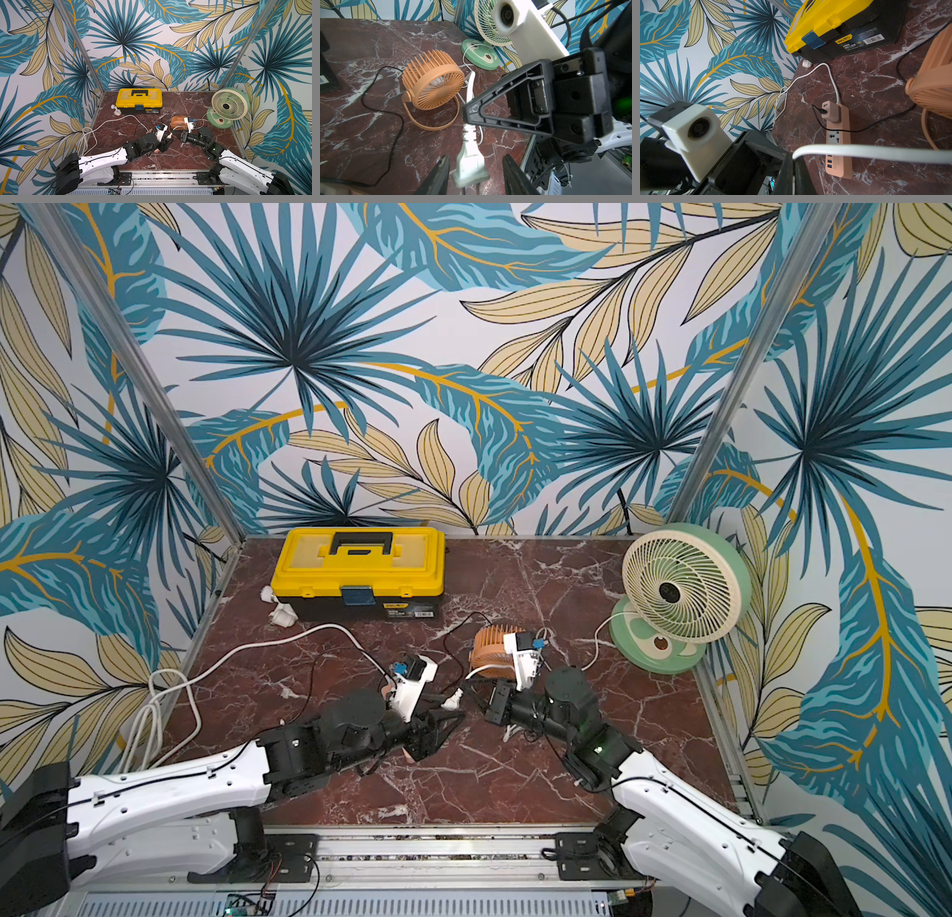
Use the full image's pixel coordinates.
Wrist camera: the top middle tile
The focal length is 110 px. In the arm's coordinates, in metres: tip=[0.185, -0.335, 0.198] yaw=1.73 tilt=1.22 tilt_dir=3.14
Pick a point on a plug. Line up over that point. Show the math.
Plug: pixel (470, 170)
Spot straight below the gripper: (475, 158)
Offset right in the image: about -0.007 m
Offset up in the image: about -0.009 m
Image right, in the arm's axes = (cos(yaw), sin(yaw)) = (cos(1.73), sin(1.73)) = (-0.159, 0.987)
Image up, in the arm's axes = (-sin(yaw), cos(yaw)) = (-0.987, -0.159)
Move = offset right * image right + offset up * image up = -0.007 * (-0.159, 0.987) + (-0.009) * (-0.987, -0.159) = (0.010, -0.005) m
New position = tip + move = (0.185, -0.335) + (0.010, -0.005) = (0.195, -0.340) m
Distance to move = sqrt(0.010^2 + (-0.005)^2) = 0.011 m
Lined up already (within 0.02 m)? 0.011 < 0.02, so yes
